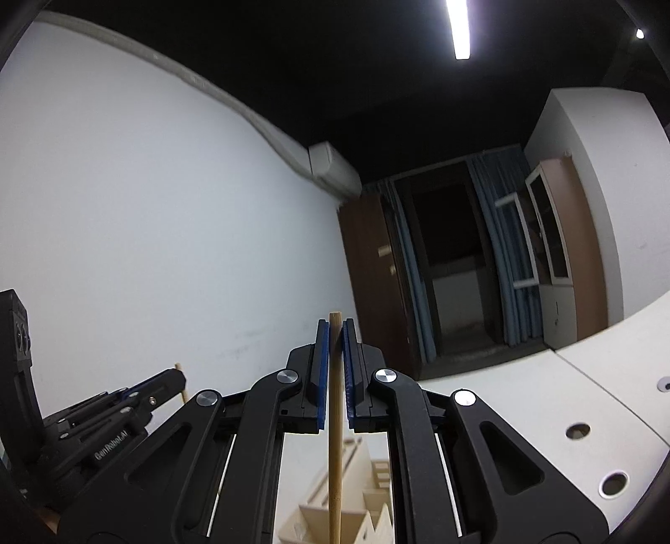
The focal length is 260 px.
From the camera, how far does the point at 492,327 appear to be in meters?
2.901

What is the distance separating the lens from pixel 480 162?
2.719 metres

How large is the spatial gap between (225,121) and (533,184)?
255.3 centimetres

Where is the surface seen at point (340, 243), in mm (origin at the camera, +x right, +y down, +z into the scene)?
(64, -213, 2444)

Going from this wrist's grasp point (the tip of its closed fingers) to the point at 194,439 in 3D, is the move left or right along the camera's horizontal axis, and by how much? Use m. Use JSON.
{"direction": "left", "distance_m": 0.039}

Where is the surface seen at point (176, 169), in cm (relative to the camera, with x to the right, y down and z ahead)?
(-67.1, -41.1, 89.7)

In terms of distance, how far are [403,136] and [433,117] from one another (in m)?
0.414

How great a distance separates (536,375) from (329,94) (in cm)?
232.3

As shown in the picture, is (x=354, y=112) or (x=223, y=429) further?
(x=354, y=112)

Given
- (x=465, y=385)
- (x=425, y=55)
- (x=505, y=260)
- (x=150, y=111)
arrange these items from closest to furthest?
1. (x=465, y=385)
2. (x=150, y=111)
3. (x=425, y=55)
4. (x=505, y=260)

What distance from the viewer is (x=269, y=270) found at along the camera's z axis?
1368 millimetres

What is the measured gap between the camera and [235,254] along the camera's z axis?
1.159 meters

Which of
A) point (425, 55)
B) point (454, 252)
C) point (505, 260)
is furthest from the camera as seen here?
point (454, 252)

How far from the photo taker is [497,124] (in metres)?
2.196

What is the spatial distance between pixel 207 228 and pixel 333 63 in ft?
5.192

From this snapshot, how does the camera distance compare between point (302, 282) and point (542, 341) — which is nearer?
point (302, 282)

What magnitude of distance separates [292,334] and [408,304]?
141.9 centimetres

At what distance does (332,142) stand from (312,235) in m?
1.202

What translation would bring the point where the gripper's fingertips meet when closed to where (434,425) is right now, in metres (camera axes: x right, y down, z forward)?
(0.031, 0.015, -0.062)

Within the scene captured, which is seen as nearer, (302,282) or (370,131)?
(302,282)

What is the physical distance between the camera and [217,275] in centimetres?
102.4

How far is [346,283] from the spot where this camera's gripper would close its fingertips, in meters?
2.204

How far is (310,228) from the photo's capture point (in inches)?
76.15

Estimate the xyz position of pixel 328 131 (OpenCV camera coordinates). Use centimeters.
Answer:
(-5.8, -134.2, 233.3)

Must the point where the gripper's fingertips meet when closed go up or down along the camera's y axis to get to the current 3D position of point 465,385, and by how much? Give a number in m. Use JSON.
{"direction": "down", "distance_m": 0.324}

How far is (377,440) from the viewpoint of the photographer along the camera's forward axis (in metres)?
0.489

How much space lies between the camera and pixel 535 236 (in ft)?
6.731
